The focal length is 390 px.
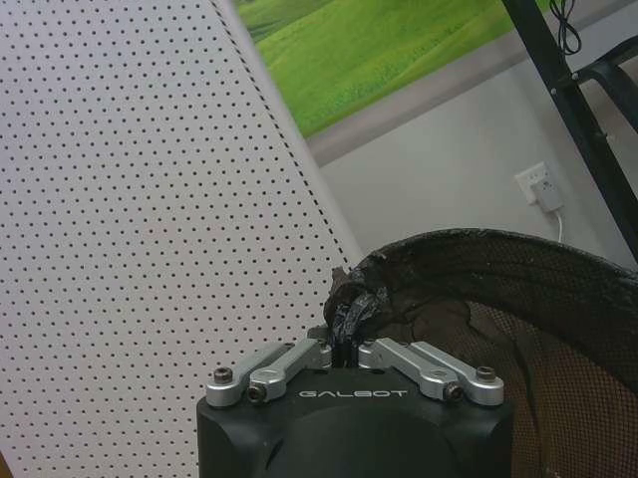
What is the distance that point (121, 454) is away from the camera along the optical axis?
0.51 meters

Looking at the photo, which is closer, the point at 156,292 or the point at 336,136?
the point at 156,292

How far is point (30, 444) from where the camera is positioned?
0.50 m

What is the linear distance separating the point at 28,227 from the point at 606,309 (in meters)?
0.63

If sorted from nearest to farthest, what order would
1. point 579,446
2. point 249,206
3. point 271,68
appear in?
point 579,446 < point 249,206 < point 271,68

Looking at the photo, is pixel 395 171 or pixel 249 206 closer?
pixel 249 206

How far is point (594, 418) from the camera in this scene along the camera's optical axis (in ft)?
0.91

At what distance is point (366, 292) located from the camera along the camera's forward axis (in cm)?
22.7

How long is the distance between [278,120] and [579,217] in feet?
2.92

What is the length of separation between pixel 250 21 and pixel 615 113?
97.3 cm

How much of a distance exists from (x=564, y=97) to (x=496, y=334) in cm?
80.8

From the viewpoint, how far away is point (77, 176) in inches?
19.73

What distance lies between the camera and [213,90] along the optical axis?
0.50 metres

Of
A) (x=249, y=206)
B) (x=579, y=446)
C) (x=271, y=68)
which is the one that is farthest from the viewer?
(x=271, y=68)

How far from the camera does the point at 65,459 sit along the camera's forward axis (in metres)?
0.50

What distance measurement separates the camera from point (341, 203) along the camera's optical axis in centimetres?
101.4

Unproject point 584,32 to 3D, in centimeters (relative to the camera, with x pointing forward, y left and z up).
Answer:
(100.4, -68.3, 55.6)

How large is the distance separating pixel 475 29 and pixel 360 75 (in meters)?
0.32

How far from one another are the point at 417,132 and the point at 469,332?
811 mm

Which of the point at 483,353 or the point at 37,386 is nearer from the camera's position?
the point at 483,353

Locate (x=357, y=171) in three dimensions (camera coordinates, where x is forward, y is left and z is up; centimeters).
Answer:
(102.0, -9.5, 19.5)

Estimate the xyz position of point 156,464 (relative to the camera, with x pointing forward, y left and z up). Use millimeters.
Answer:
(507, 215, -284)

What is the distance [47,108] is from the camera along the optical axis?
19.71 inches
